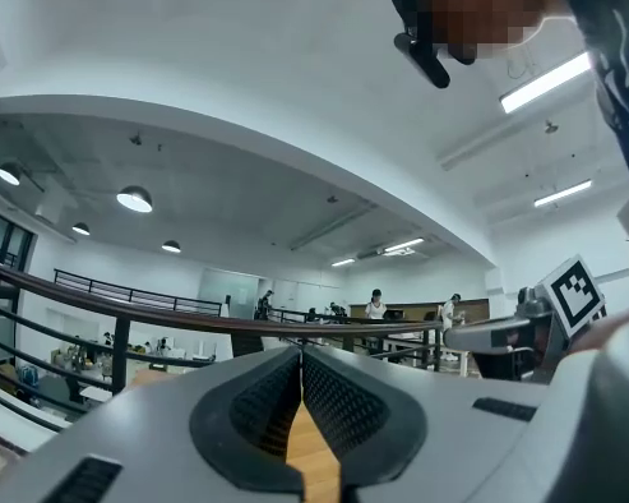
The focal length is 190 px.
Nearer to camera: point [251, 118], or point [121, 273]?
point [251, 118]

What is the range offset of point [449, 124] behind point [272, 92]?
0.99 metres

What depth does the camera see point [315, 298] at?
6.60 metres

